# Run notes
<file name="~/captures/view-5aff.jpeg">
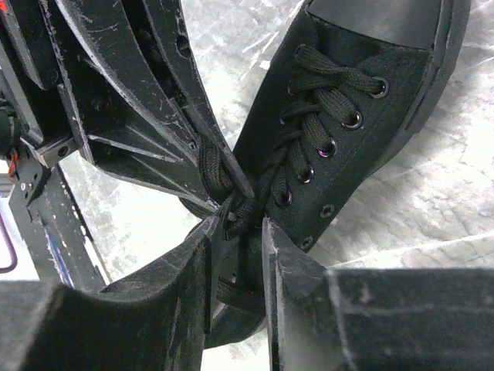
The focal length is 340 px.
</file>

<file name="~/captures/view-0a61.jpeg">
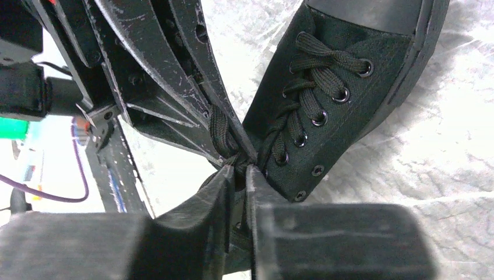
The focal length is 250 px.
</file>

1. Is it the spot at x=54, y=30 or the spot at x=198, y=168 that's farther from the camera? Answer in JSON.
{"answer": "spot at x=198, y=168"}
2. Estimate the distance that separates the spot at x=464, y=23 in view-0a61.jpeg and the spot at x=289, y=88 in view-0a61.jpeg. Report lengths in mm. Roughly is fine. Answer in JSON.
{"answer_mm": 101}
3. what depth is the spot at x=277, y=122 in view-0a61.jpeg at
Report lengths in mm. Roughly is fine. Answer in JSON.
{"answer_mm": 154}
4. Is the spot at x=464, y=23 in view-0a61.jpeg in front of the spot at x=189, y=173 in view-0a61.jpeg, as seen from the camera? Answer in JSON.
{"answer": true}
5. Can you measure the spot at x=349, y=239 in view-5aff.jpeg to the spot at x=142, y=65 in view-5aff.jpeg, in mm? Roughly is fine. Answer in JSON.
{"answer_mm": 144}
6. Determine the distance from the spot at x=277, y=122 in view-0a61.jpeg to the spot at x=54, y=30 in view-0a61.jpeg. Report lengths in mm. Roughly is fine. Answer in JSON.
{"answer_mm": 120}
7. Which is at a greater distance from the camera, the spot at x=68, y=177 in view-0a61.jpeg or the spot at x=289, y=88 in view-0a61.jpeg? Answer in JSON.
{"answer": "spot at x=68, y=177 in view-0a61.jpeg"}
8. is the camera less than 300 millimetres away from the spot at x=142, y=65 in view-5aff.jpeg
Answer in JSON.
{"answer": true}
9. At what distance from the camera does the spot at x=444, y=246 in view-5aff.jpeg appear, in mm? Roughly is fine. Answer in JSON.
{"answer_mm": 168}
